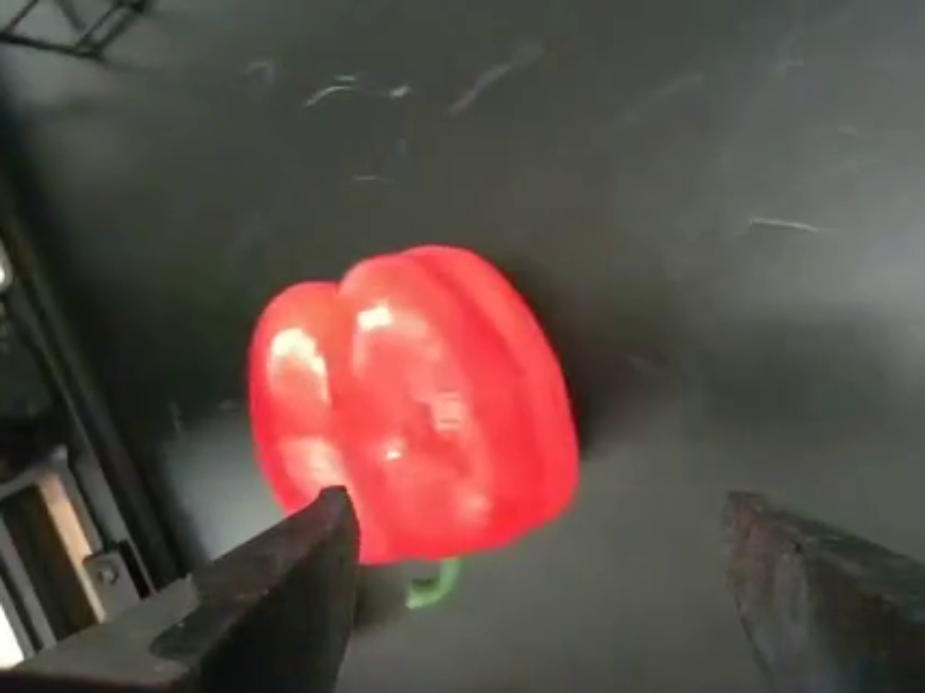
Report the distance the glossy red pepper lies ahead of the fingertips along the gripper's heading.
2.1 inches
For this frame, decide whether the end effector is aligned with the glossy red pepper to within 0.44 inches.
no
